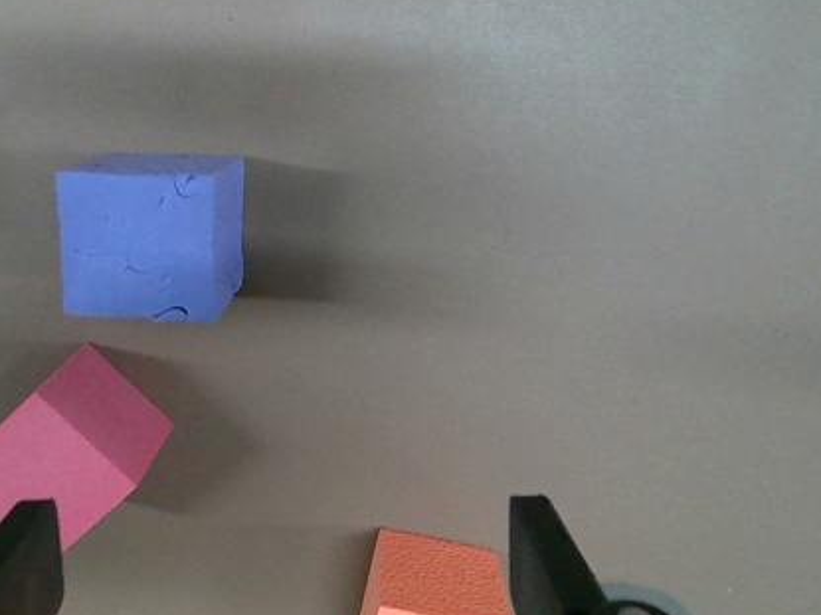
<question>What's the left/right, up/down, in/out move that gets the jaws onto the purple-blue block @ (149, 222)?
A) 6.0 cm left / 4.7 cm up / 13.9 cm forward
B) 6.0 cm right / 4.7 cm down / 13.9 cm forward
C) 6.0 cm right / 4.7 cm up / 13.9 cm forward
D) 6.0 cm left / 4.7 cm down / 13.9 cm forward</question>
<answer>A</answer>
<question>From the tips of the fingers, how far forward along the approach axis is the pink block @ (80, 443)?
A) 26.1 cm
B) 15.1 cm</question>
<answer>B</answer>
<question>What side-to-side motion aligns the claw with the pink block @ (80, 443)?
A) 9.5 cm left
B) 9.5 cm right</question>
<answer>A</answer>
